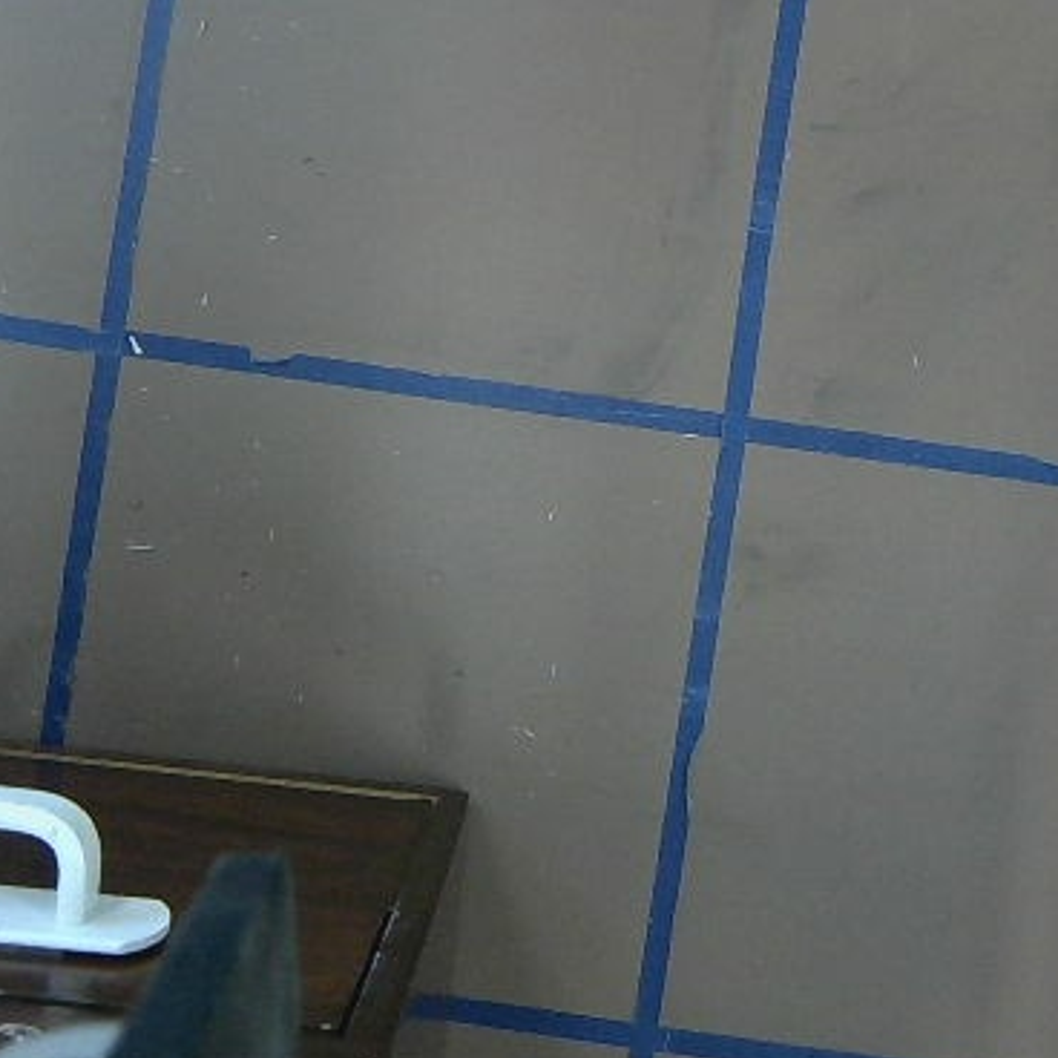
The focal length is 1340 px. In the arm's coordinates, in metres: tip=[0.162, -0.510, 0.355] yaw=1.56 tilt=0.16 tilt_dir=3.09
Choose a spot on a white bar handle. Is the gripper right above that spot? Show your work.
White bar handle: pixel (70, 918)
Spot straight below the gripper: (626, 594)
Error right in the image: about -0.150 m
Error up in the image: about -0.066 m
Image right, in the arm's axes = (cos(yaw), sin(yaw)) = (cos(1.56), sin(1.56)) = (0.011, 1.000)
Image up, in the arm's axes = (-sin(yaw), cos(yaw)) = (-1.000, 0.011)
Move = error right * image right + error up * image up = -0.150 * (0.011, 1.000) + (-0.066) * (-1.000, 0.011) = (0.064, -0.151) m
New position = tip + move = (0.162, -0.510) + (0.064, -0.151) = (0.226, -0.661) m
Length of the move = sqrt(0.064^2 + (-0.151)^2) = 0.164 m
Lined up (within 0.02 m)? 0.164 >= 0.02, so no
